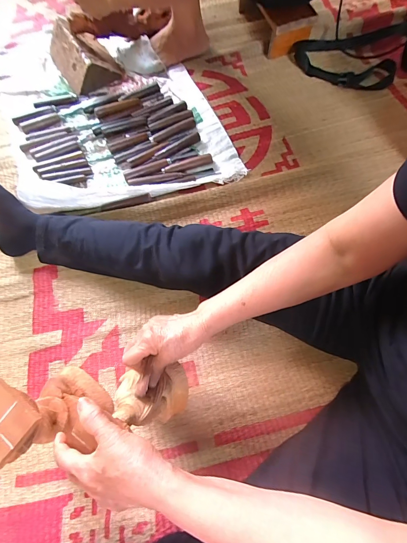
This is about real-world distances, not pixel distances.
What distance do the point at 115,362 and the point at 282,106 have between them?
681 mm

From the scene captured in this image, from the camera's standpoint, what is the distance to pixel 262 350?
51.1cm

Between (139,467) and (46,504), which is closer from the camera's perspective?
(139,467)

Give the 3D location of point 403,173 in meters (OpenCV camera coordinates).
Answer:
(0.170, -0.083, 0.246)

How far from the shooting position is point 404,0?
75.0 centimetres

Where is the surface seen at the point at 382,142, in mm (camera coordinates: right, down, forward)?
(399, -287, 646)

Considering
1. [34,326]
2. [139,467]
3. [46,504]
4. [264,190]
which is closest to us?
[139,467]

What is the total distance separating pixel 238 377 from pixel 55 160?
61.1 cm

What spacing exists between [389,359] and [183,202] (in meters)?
0.443

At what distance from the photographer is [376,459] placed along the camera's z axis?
364mm

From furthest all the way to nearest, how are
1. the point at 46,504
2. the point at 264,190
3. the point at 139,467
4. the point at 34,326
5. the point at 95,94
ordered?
the point at 95,94 > the point at 264,190 > the point at 34,326 > the point at 46,504 > the point at 139,467

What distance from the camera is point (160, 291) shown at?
1.829 ft

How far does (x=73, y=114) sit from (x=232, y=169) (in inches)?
16.18

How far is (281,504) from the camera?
258mm

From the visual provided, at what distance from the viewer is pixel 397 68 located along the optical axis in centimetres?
68.4

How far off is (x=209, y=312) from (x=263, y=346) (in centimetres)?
17.3

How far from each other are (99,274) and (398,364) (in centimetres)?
50.5

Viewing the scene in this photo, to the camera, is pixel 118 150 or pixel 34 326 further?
pixel 118 150

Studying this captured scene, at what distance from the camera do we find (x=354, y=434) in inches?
15.21

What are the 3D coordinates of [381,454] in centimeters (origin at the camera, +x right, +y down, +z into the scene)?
(22.5, 23.1, 36.5)

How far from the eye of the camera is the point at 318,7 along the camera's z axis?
0.806 metres

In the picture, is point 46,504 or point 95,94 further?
point 95,94

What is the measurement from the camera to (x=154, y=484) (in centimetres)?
26.6
